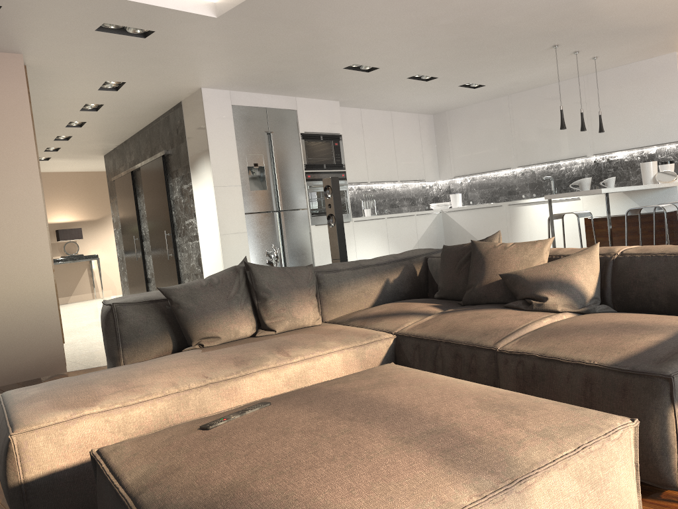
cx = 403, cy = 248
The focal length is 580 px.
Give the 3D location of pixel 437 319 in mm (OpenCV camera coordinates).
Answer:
(164, 341, 2800)

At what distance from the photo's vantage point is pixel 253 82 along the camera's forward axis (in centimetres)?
608

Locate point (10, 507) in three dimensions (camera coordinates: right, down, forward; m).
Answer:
(-1.29, 0.85, 1.91)

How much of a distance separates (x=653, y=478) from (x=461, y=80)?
19.4 ft

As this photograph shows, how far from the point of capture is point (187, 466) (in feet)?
4.42

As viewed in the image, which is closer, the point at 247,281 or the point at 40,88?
the point at 247,281

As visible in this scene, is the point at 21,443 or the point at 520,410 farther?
the point at 21,443

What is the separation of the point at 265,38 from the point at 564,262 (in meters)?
3.27

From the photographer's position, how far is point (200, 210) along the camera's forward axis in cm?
650

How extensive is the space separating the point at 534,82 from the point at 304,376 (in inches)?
243

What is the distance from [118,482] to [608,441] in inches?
45.8

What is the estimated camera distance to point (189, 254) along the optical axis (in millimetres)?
6936

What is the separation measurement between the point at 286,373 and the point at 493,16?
142 inches

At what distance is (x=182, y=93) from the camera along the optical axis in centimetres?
620

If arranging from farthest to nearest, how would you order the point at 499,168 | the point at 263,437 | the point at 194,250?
the point at 499,168 → the point at 194,250 → the point at 263,437

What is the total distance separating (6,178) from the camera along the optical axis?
4.42 meters

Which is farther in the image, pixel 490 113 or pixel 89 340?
pixel 490 113

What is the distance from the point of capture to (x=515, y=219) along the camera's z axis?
8014 mm

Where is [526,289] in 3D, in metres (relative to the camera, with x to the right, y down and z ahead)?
(0.58, 0.19, 2.73)

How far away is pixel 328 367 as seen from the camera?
2544 millimetres

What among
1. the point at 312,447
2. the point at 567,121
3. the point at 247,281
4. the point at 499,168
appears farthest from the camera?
the point at 499,168

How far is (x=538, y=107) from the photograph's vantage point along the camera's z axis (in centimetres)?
797

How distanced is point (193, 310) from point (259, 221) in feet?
12.7
